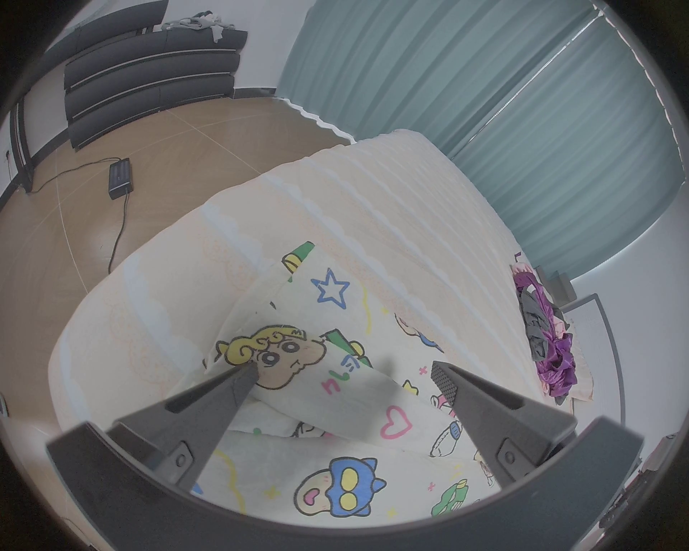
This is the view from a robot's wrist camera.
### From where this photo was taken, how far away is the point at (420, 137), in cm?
80.6 cm

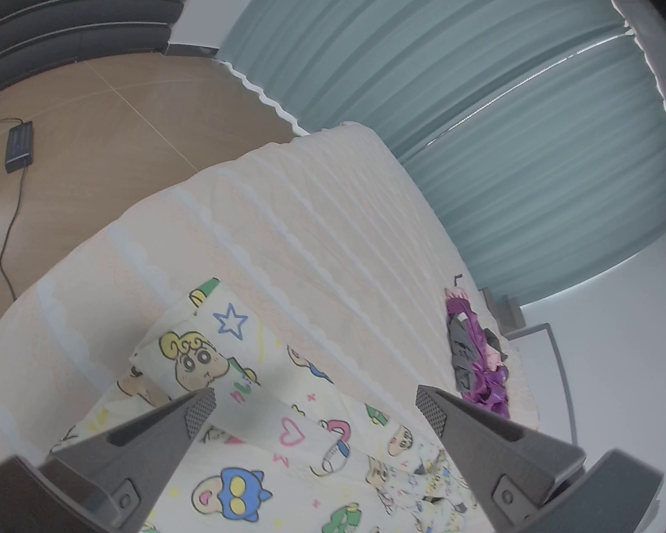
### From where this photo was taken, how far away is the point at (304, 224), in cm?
29.3 cm

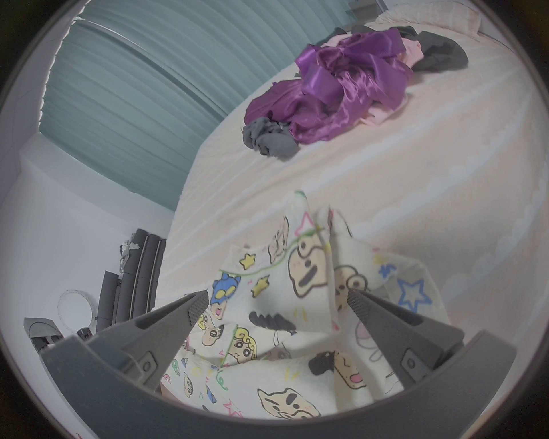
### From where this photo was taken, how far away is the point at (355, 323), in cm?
9.1 cm

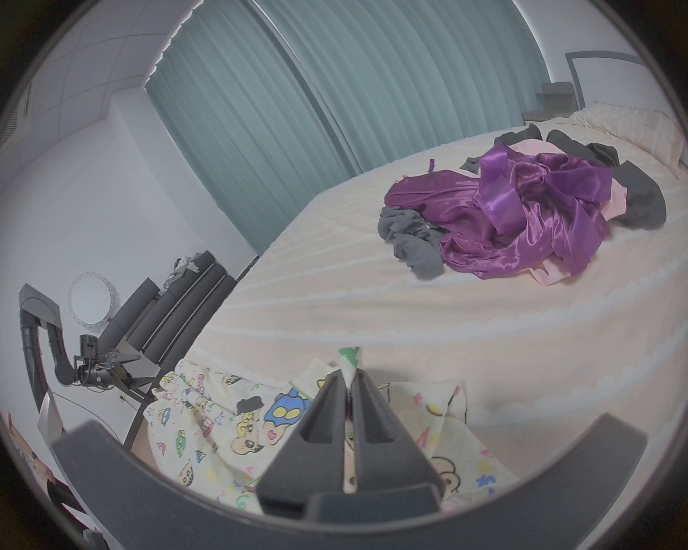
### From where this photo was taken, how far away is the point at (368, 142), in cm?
117.7 cm

